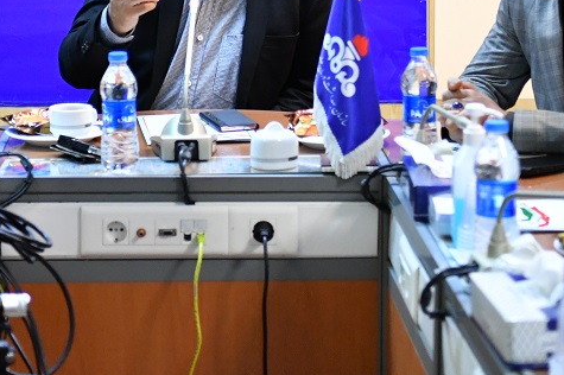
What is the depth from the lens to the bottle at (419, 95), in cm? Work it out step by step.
Edge pixels: (418, 46), (420, 142)
True size parallel to the image plane ≈ 17.5 cm
Size in the image = √((420 - 418)² + (142 - 46)²) = 96 px
Focal length ≈ 1900 px
Depth = focal length × true size / size in the image = 1900 × 17.5 / 96 = 346.4 cm
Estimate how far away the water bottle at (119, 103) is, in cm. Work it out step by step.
Edge pixels: (118, 50), (120, 170)
True size parallel to the image plane ≈ 21.0 cm
Size in the image = √((120 - 118)² + (170 - 50)²) = 120 px
Depth = focal length × true size / size in the image = 1900 × 21.0 / 120 = 332.5 cm
